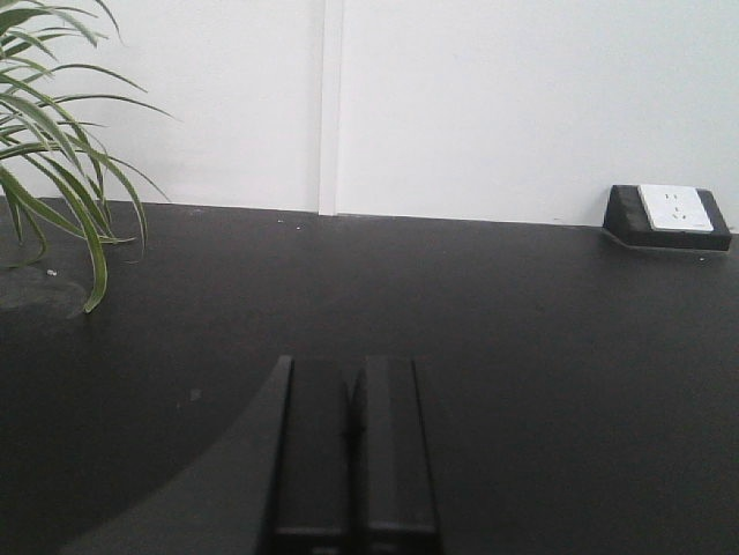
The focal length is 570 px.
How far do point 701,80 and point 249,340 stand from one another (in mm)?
743

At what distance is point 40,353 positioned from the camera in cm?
46.4

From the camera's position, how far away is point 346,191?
2.843ft

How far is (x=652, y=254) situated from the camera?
0.754m

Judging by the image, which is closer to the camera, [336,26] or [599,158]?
[336,26]

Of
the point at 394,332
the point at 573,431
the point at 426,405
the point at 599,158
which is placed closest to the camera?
the point at 426,405

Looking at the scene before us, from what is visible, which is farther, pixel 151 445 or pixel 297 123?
pixel 297 123

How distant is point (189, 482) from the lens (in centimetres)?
7.7

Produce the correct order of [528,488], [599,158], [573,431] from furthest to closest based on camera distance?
[599,158] > [573,431] > [528,488]

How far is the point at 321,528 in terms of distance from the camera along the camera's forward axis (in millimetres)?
75

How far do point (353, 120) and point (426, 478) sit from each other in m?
0.778

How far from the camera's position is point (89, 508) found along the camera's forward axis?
31.9 centimetres

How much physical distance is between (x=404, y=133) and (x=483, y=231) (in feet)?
0.603

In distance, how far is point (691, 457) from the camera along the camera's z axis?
0.387 metres

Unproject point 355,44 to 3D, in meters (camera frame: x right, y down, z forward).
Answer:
(-0.004, -0.286, 0.790)

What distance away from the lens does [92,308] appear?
537mm

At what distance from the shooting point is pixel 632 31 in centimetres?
79.6

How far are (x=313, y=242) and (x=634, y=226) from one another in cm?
44.8

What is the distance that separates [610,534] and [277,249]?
491 mm

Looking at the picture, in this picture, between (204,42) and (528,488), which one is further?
(204,42)

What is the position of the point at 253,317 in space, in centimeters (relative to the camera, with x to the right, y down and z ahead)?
(-10.0, 6.3, 54.3)

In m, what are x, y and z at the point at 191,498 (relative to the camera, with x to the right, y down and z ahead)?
(-0.021, 0.032, 0.073)

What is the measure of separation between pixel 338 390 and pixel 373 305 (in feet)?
1.563
